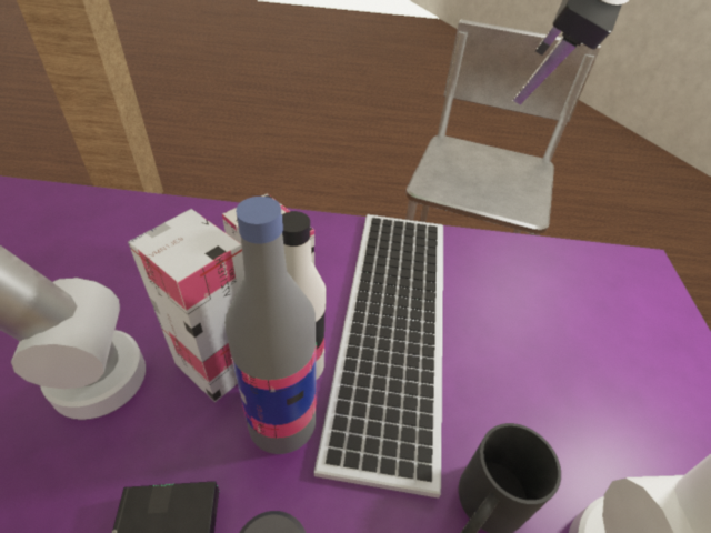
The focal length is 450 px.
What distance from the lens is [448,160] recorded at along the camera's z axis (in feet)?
5.087

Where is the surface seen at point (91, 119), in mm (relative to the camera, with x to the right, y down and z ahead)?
(-987, -551, 1689)

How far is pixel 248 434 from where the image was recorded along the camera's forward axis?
1.638 ft

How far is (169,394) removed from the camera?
0.527 meters

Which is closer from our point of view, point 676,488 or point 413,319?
point 676,488

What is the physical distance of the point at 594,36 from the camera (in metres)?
0.489

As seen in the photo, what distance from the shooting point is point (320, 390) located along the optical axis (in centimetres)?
54.3

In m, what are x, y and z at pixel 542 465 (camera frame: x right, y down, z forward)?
(0.179, 0.191, 0.432)

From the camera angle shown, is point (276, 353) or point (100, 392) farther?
point (100, 392)

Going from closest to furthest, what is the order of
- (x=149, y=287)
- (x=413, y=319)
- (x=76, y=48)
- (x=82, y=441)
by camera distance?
(x=149, y=287), (x=82, y=441), (x=413, y=319), (x=76, y=48)

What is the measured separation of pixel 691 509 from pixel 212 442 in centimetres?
42.8

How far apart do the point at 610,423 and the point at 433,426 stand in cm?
21.8

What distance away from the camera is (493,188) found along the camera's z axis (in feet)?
4.748

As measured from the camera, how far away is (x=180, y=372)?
0.549m

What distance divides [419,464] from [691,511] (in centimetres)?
23.1

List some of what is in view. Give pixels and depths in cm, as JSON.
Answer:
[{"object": "bottle", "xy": [271, 335], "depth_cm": 35.0}, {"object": "keyboard", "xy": [390, 364], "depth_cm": 55.9}, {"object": "mug", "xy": [514, 472], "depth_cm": 47.9}, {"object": "box", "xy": [193, 294], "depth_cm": 40.4}]

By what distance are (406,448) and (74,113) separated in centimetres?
179.4

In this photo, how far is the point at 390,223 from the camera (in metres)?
0.750
